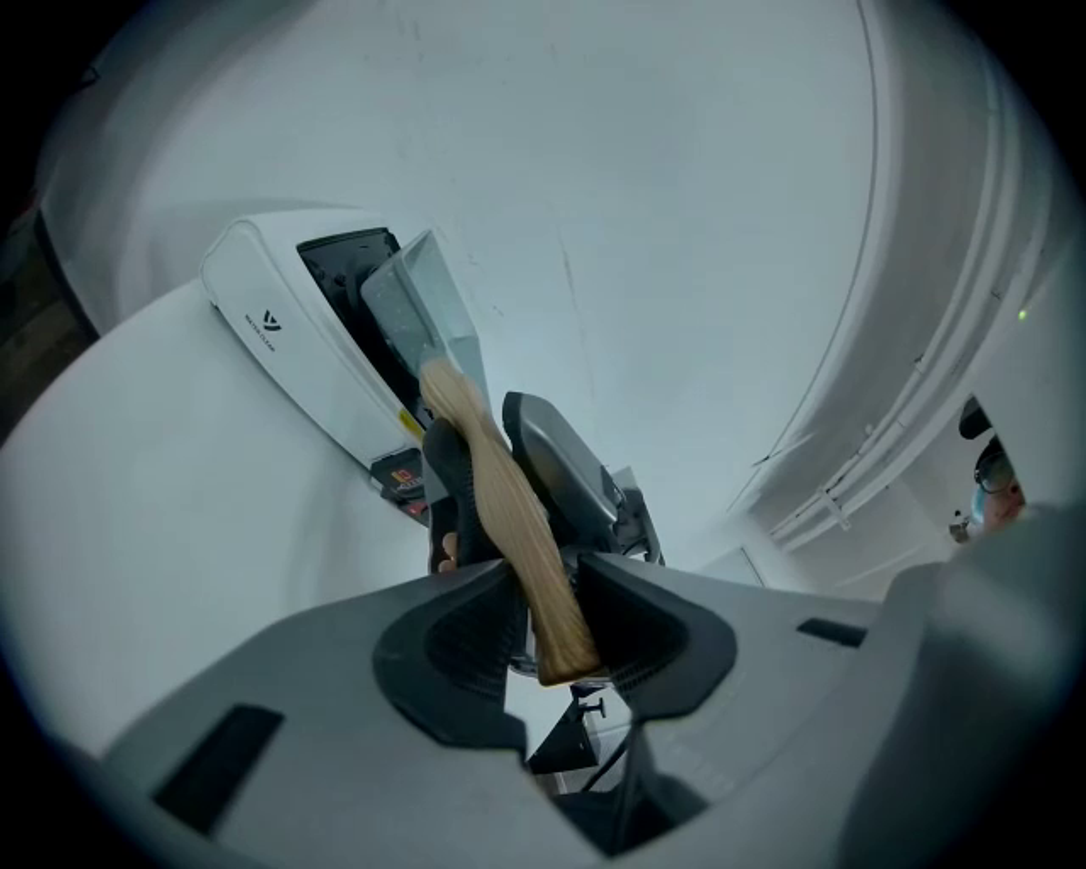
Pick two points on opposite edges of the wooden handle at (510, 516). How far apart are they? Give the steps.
Real span ≈ 2.2 cm
Opposite edges: (485, 527), (540, 504)
Apparent span = √((540 - 485)² + (527 - 504)²) = 60 px
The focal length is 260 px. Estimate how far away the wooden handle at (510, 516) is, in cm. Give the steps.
Distance = focal length × real span / apparent span = 260 × 2.2 / 60 = 9.5 cm
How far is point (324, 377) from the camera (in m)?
0.14
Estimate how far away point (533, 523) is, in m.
0.09
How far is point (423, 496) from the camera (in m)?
0.24
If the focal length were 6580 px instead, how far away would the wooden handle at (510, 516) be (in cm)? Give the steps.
Distance = focal length × real span / apparent span = 6580 × 2.2 / 60 = 241.3 cm
